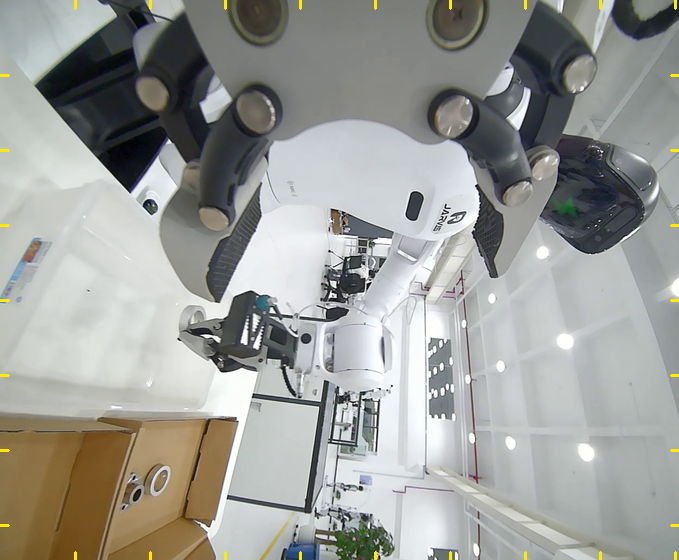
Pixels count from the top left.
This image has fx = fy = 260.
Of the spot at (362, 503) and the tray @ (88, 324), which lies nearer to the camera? the tray @ (88, 324)
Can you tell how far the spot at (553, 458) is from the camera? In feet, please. 11.6 ft
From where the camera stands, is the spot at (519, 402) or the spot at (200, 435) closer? the spot at (200, 435)
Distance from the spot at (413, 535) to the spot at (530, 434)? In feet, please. 10.8 ft
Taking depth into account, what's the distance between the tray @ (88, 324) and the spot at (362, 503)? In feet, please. 22.1 ft
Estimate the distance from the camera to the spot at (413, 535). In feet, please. 15.9 ft
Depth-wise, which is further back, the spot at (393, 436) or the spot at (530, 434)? the spot at (393, 436)
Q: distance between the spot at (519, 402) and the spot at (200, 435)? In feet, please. 18.3 ft
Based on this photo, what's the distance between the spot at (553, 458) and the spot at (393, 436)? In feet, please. 10.1 ft
